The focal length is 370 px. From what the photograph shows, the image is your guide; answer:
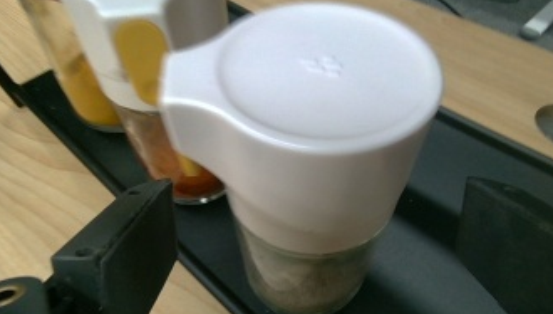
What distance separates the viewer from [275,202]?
9.5cm

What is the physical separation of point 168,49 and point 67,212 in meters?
0.167

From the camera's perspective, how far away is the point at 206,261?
198 mm

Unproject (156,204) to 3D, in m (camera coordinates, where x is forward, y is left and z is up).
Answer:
(0.087, 0.029, -0.011)

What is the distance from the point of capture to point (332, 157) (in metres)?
0.079

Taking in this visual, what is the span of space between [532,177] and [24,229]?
1.054 feet

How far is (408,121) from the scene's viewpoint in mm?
83

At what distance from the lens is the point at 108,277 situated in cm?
6.5

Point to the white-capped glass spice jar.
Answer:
(309, 162)

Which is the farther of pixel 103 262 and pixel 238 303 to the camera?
pixel 238 303

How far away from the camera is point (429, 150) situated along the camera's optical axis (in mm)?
240

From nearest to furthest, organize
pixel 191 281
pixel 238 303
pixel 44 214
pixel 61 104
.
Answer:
1. pixel 238 303
2. pixel 191 281
3. pixel 44 214
4. pixel 61 104

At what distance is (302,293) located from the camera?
0.144m

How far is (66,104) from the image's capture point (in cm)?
27.9

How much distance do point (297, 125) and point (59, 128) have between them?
23.6cm

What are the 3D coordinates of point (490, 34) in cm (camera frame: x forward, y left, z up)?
(34.5, -20.3, 11.6)

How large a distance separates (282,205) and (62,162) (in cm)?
22.8

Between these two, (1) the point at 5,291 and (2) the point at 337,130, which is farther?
(2) the point at 337,130
